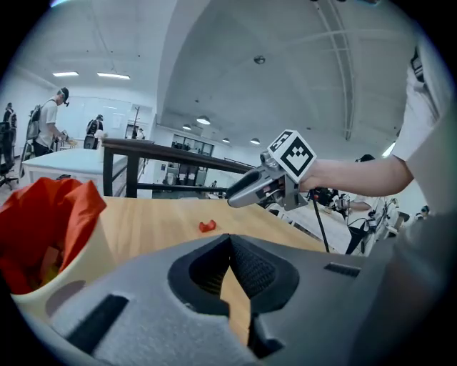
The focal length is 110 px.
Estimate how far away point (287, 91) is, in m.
2.33
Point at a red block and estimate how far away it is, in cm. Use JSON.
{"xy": [207, 225], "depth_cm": 40.1}
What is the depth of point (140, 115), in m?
3.19
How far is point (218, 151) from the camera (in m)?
6.89
